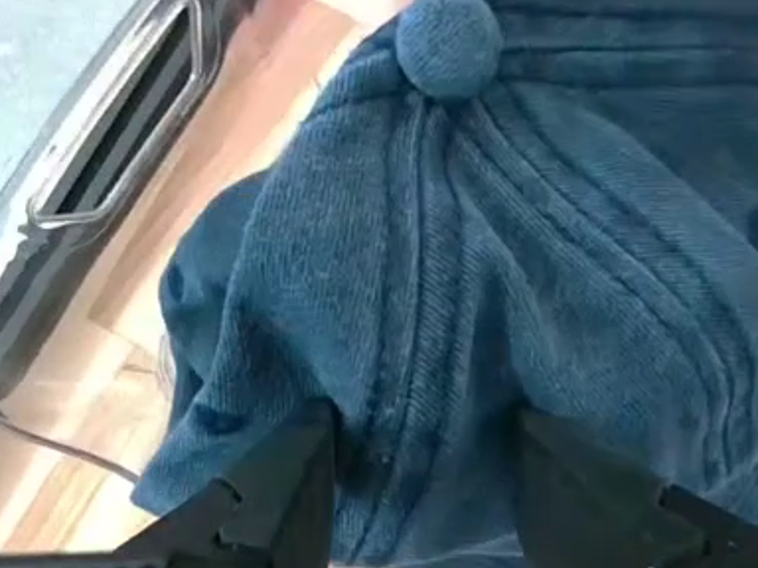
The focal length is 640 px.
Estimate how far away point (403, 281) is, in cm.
9.9
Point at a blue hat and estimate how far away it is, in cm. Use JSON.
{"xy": [526, 231], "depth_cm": 10.4}
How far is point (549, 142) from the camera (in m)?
0.108
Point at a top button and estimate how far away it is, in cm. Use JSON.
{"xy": [447, 28], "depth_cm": 10.0}
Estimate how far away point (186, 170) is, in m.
0.271
